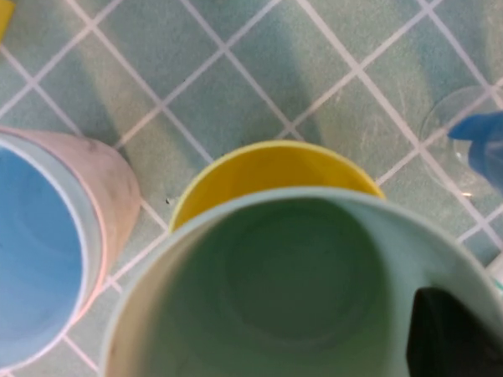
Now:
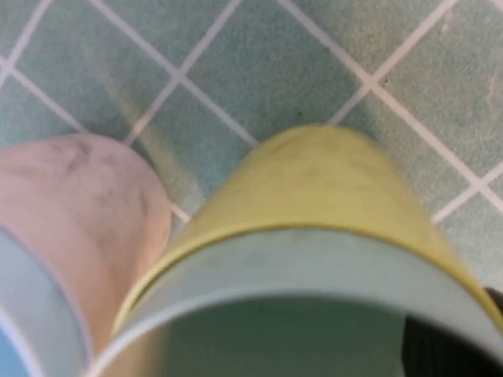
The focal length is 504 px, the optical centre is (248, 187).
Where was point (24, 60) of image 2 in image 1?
[46, 80]
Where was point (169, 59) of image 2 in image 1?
[156, 94]
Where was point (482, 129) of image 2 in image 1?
[357, 166]
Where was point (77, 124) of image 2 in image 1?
[78, 131]
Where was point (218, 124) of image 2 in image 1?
[185, 142]
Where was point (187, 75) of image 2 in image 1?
[167, 106]
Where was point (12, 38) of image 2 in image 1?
[41, 63]
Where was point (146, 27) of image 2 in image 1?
[143, 70]
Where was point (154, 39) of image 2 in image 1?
[148, 79]
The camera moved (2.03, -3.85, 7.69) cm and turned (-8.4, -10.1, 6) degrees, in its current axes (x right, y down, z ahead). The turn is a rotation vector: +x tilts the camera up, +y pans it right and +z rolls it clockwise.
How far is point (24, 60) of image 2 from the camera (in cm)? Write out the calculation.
Same point in image 1: (46, 80)
Lens distortion: small
Corrected for the turn = (46, 80) rotated by (8.4, 10.1, -6) degrees = (124, 25)
Parallax in x = 124 − 24 = 100 px
Pixels from centre = 124 − 248 = -124 px
Depth = (focal length × move right − pixels from centre × move ahead) ÷ parallax = (504 × 2.03 − (-124) × 7.69) ÷ 100 = (1023.12 − (-953.56)) ÷ 100 = 1976.68 ÷ 100 = 19.8 cm
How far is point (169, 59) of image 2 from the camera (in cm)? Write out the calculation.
Same point in image 1: (156, 94)
Lens distortion: small
Corrected for the turn = (156, 94) rotated by (8.4, 10.1, -6) degrees = (231, 23)
Parallax in x = 231 − 169 = 62 px
Pixels from centre = 231 − 248 = -17 px
Depth = (focal length × move right − pixels from centre × move ahead) ÷ parallax = (504 × 2.03 − (-17) × 7.69) ÷ 62 = (1023.12 − (-130.73)) ÷ 62 = 1153.85 ÷ 62 = 18.6 cm
